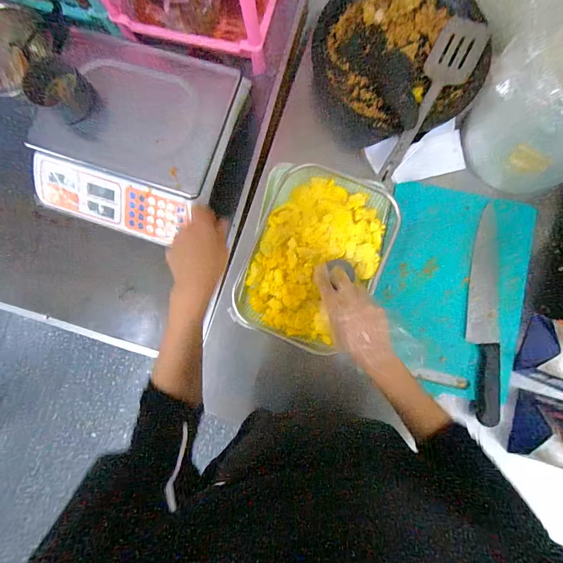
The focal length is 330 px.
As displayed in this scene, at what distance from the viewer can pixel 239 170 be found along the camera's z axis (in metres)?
0.618

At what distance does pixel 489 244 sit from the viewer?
0.569m

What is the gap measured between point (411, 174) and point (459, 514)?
0.517 meters

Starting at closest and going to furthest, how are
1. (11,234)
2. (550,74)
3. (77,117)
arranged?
1. (550,74)
2. (77,117)
3. (11,234)

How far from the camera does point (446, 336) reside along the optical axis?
22.27 inches

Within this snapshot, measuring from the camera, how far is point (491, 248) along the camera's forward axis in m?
0.569

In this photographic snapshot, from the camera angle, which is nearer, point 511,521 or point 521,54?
point 511,521

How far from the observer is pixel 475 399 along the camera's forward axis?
1.786ft

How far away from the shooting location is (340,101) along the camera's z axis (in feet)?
1.914

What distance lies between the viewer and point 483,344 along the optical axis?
55.0 cm

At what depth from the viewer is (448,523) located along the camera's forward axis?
1.165ft

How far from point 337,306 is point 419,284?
0.199 metres

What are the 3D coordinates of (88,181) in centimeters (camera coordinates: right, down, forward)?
(-33.8, -17.6, 57.9)

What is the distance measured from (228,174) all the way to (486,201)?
452 mm

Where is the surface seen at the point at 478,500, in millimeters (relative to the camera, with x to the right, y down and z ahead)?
(211, 235, 355)

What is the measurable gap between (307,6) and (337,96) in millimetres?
271

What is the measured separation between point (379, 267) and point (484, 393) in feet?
0.876

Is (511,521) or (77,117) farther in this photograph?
(77,117)

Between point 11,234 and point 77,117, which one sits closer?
point 77,117

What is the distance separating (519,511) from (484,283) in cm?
34.3

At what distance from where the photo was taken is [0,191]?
25.48 inches

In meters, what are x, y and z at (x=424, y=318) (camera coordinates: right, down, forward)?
(0.249, 0.065, 0.576)

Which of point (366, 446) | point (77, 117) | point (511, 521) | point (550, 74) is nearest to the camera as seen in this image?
point (511, 521)
